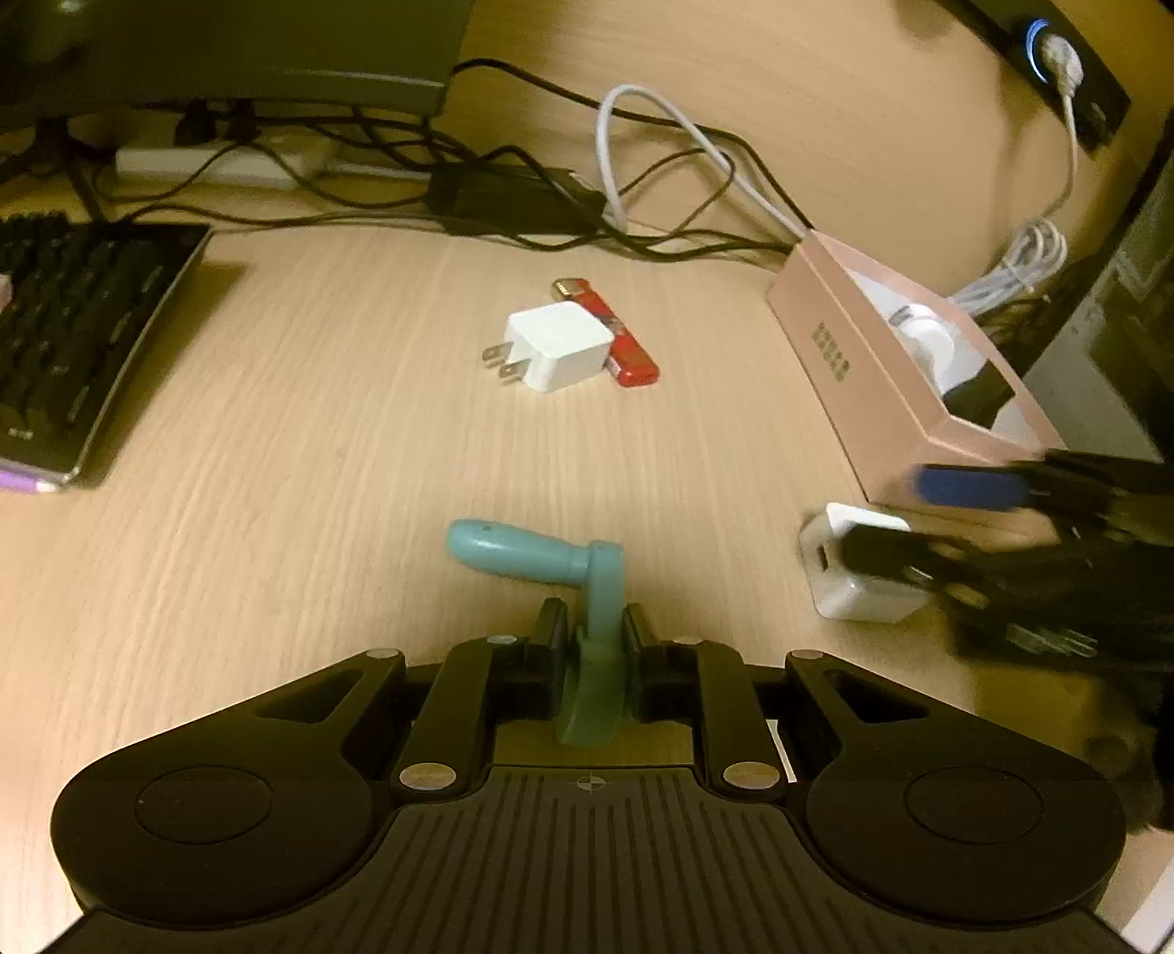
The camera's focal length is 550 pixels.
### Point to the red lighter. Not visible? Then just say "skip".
(624, 346)

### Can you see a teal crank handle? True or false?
true

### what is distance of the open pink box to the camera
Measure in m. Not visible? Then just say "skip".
0.313

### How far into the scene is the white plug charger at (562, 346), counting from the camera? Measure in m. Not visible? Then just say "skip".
0.235

